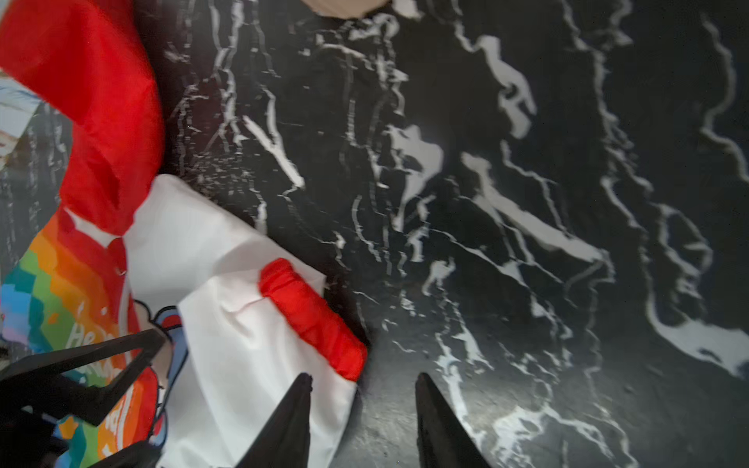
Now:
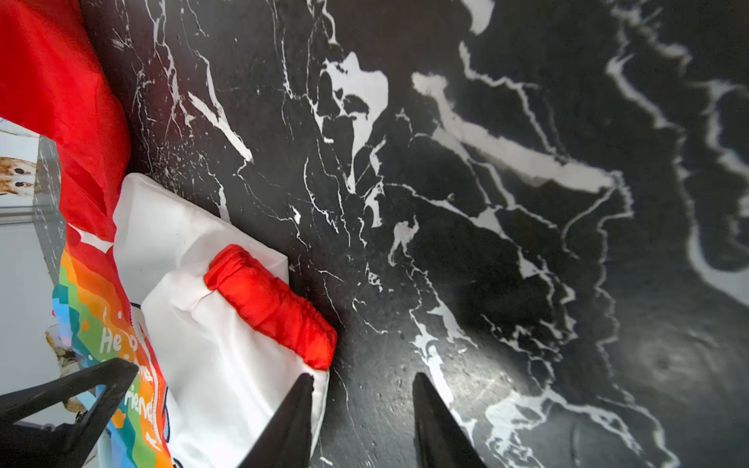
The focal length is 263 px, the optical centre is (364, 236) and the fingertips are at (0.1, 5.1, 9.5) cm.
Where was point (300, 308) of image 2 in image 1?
[336, 322]
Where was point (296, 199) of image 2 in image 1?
[342, 227]
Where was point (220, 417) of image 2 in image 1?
[251, 417]
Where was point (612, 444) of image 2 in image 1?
[591, 450]
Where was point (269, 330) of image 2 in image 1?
[311, 339]
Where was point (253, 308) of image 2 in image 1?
[301, 317]
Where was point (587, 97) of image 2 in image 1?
[588, 198]
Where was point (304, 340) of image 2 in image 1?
[338, 351]
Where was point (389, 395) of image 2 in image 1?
[407, 408]
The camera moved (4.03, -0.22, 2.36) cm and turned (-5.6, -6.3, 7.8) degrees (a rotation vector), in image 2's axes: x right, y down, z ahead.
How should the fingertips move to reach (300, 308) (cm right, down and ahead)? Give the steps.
In image 1: (336, 322)
Lens distortion: small
Corrected for the turn = (336, 322) rotated by (5.6, 6.3, -7.8) degrees = (375, 295)
Parallax in x = 375 - 300 = 75 px
Pixels from centre = 375 - 364 = 11 px
Depth = (focal length * move right - pixels from centre * move ahead) / parallax = (263 * 4.03 - 11 * 2.36) / 75 = (1059.89 - 25.96) / 75 = 1033.93 / 75 = 13.8 cm
Right of the camera ~ -3.3 cm
Down from the camera ~ 3.5 cm
From the fingertips = (right, down, depth) - fingertips = (-3.3, 3.5, 13.8) - (0.1, 5.1, 9.5) = (-3.4, -1.6, 4.3) cm
Between the fingers? no
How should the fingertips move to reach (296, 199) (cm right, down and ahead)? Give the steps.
In image 1: (342, 227)
Lens distortion: small
Corrected for the turn = (342, 227) rotated by (5.6, 6.3, -7.8) degrees = (368, 202)
Parallax in x = 368 - 296 = 72 px
Pixels from centre = 368 - 364 = 4 px
Depth = (focal length * move right - pixels from centre * move ahead) / parallax = (263 * 4.03 - 4 * 2.36) / 72 = (1059.89 - 9.44) / 72 = 1050.45 / 72 = 14.6 cm
Right of the camera ~ -3.8 cm
Down from the camera ~ -1.9 cm
From the fingertips = (right, down, depth) - fingertips = (-3.8, -1.9, 14.6) - (0.1, 5.1, 9.5) = (-3.9, -7.0, 5.1) cm
Between the fingers? no
